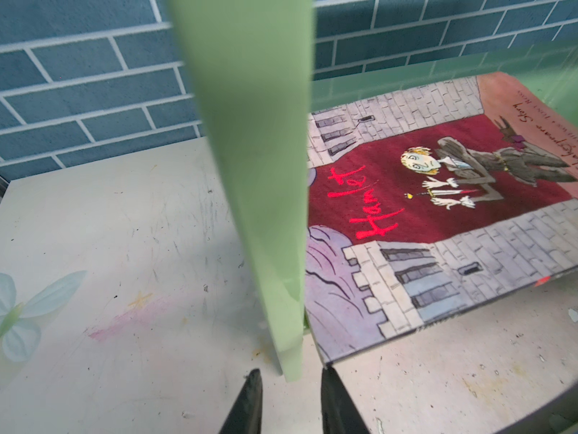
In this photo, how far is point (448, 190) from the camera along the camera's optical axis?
0.440ft

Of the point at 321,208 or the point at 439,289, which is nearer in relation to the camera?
the point at 439,289

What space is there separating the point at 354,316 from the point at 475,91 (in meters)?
0.185

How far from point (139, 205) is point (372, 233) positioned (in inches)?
12.47

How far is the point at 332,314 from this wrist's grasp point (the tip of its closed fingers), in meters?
0.029

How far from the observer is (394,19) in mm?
420

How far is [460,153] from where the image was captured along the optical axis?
152mm

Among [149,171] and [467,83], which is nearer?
[467,83]

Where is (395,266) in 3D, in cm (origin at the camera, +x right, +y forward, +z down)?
(4.7, 10.6, 2.1)

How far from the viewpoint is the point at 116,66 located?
0.343 metres

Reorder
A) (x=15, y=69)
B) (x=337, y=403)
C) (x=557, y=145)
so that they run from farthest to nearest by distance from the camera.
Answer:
(x=15, y=69), (x=557, y=145), (x=337, y=403)

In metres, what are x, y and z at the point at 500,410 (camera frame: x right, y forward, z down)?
(0.165, 0.176, 0.139)

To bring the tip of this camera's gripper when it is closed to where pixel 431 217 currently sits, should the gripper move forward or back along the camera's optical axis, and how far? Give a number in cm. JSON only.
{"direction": "forward", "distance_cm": 3.3}

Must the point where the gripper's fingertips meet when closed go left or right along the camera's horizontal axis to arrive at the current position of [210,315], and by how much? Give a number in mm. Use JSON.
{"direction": "left", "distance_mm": 75}

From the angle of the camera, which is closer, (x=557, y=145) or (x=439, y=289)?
(x=439, y=289)

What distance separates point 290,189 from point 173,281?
257 millimetres

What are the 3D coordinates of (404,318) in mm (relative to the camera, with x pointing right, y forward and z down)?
(45, 92, 37)

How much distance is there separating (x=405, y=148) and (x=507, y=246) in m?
0.073

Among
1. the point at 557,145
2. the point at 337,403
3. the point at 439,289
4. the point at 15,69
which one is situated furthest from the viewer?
the point at 15,69

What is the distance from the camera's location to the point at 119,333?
22.4 cm

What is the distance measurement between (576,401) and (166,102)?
553 millimetres

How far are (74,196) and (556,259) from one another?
0.479m

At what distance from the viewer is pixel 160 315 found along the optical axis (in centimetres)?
23.3

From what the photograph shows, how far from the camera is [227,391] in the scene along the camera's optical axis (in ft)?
0.626

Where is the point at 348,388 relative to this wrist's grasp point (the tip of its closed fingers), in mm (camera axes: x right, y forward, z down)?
(49, 98, 72)

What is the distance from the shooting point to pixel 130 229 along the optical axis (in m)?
0.302

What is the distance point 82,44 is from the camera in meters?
0.319
